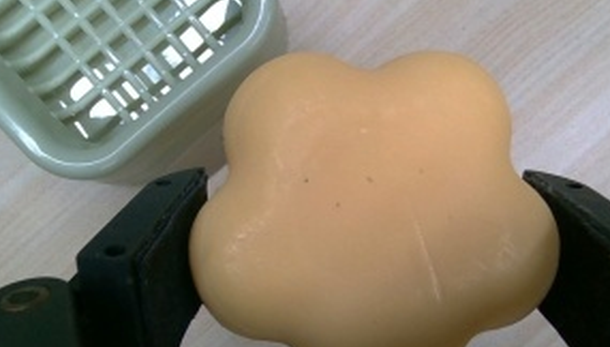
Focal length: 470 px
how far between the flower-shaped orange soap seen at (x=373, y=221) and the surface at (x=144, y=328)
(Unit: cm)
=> Somewhere around 3.8 cm.
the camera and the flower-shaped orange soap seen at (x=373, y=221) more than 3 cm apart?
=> Yes.
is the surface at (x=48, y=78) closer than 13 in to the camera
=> Yes.
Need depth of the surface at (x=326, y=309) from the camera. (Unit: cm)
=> I'd say 6.6 cm.
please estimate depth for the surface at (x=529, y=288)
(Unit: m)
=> It's 0.070 m away.
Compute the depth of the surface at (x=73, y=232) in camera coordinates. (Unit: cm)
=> Somewhere near 16.4 cm.
